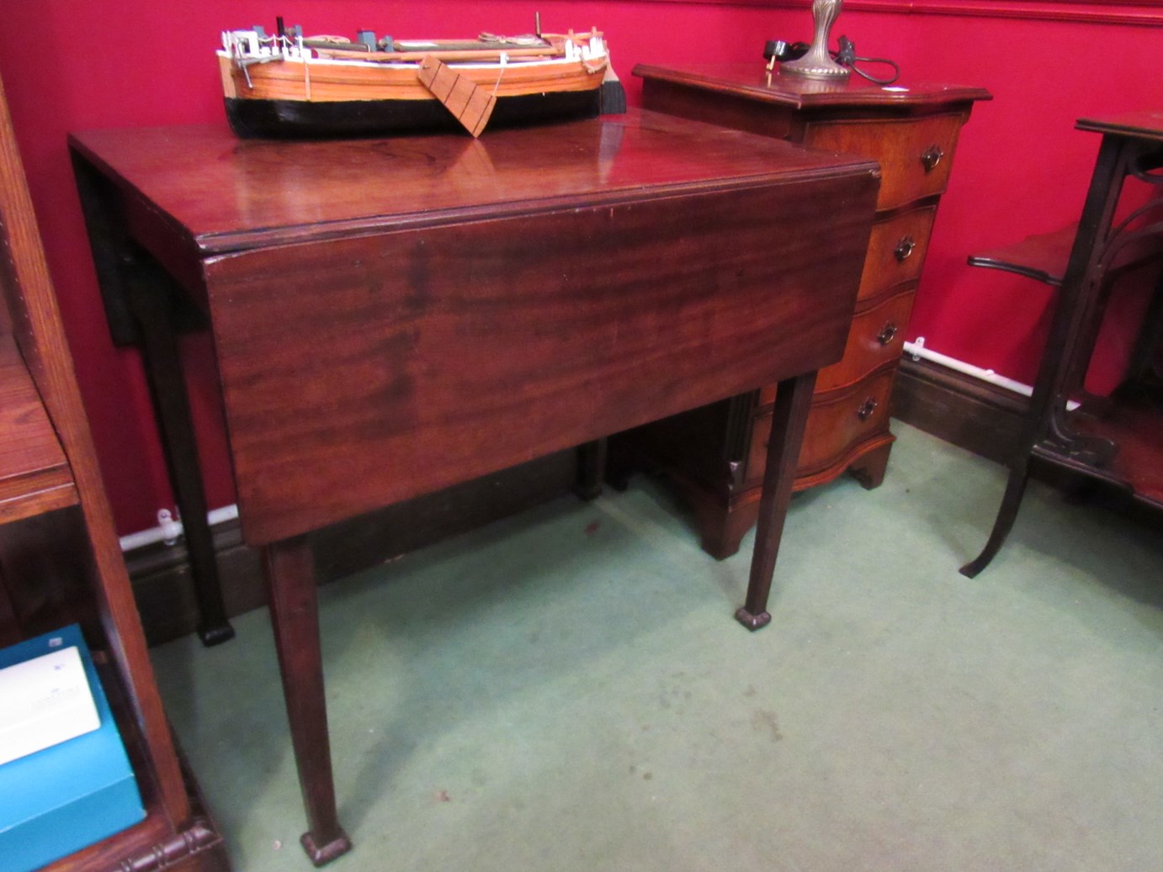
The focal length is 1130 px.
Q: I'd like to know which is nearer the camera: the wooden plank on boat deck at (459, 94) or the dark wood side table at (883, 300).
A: The wooden plank on boat deck
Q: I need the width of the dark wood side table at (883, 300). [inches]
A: 20.2 in
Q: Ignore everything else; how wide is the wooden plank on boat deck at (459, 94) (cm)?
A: 4.2 cm
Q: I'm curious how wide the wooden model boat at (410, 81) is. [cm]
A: 9.8 cm
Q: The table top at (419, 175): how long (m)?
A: 0.792 m
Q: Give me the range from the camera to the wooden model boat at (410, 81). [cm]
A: 127.1 cm
